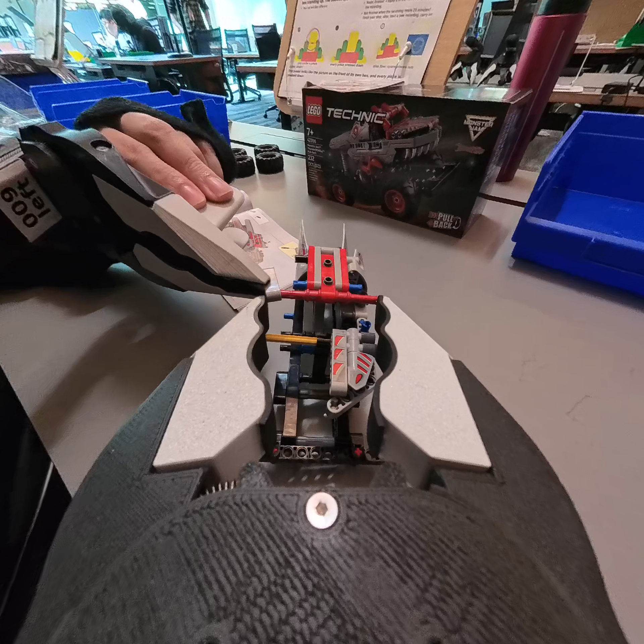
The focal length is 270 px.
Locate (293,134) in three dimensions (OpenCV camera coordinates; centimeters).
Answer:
(-7.8, -52.3, 75.5)

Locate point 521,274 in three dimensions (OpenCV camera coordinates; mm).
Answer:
(221, -53, 301)

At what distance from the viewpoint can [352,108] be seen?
1.121ft

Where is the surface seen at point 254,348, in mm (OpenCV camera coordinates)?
(-24, 10, 97)

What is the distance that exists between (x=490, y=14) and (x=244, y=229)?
379.7 cm

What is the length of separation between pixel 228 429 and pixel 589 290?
370mm

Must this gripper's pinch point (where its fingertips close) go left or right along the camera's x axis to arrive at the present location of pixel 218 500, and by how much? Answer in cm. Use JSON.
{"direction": "left", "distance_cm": 2.0}

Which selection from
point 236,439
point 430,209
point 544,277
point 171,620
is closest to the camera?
point 171,620

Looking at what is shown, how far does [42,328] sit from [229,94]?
4.73 metres

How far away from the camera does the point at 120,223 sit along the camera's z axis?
0.525 ft

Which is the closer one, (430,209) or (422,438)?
(422,438)

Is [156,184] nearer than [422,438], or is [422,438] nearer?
[422,438]

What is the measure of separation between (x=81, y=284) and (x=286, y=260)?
23.2 centimetres

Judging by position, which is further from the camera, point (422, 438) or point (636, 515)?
point (636, 515)

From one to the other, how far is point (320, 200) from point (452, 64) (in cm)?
25.0

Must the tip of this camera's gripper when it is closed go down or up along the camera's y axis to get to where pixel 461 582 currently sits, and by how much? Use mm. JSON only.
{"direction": "down", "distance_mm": 54}

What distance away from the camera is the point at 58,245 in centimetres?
26.6

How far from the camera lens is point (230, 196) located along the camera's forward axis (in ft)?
0.54

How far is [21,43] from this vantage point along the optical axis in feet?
11.31

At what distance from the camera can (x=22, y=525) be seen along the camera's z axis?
201 mm

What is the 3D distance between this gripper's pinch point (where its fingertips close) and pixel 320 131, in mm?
348

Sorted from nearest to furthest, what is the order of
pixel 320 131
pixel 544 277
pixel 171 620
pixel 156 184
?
pixel 171 620 → pixel 156 184 → pixel 544 277 → pixel 320 131

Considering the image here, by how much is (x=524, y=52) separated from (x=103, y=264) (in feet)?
2.07

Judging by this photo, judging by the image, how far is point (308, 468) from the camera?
17.0cm

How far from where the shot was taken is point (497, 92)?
296 mm

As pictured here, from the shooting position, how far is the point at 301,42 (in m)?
0.48

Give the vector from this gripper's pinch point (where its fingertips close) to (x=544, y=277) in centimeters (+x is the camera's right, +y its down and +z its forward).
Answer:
(24.4, -3.4, 14.3)
